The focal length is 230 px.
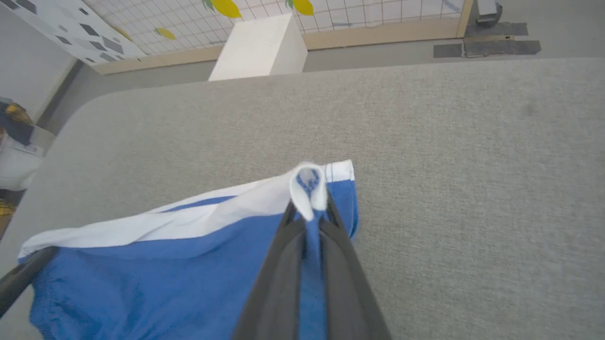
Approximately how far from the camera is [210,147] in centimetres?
26.9

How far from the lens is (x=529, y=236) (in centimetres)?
14.3

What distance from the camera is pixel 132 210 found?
269 millimetres

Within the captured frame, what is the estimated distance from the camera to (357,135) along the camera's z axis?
0.703 feet

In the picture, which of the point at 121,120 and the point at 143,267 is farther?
the point at 121,120

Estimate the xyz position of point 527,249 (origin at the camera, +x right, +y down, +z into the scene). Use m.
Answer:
(0.140, 0.050, 0.141)

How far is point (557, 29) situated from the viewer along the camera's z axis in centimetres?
55.5

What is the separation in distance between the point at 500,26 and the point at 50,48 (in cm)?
233.3

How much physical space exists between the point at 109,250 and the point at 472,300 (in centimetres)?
27.4

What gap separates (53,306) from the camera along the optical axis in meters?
0.190

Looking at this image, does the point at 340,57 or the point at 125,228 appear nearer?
the point at 125,228

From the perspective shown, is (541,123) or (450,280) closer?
(450,280)

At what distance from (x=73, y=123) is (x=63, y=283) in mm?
411

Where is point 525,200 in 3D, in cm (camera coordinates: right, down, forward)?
(14.9, 2.1, 15.2)

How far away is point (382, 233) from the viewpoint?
17.1cm

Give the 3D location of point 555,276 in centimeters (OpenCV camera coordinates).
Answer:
(15.0, 6.4, 13.1)

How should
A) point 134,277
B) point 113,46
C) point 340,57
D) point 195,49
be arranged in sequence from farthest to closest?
point 113,46, point 195,49, point 340,57, point 134,277

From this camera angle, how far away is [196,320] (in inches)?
6.58

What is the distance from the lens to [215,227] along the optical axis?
17.8cm

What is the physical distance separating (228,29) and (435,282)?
0.935 m

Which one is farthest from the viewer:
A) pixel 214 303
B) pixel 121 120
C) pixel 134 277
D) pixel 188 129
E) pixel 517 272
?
pixel 121 120

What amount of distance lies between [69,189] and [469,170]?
51.0cm

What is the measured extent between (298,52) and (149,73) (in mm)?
882
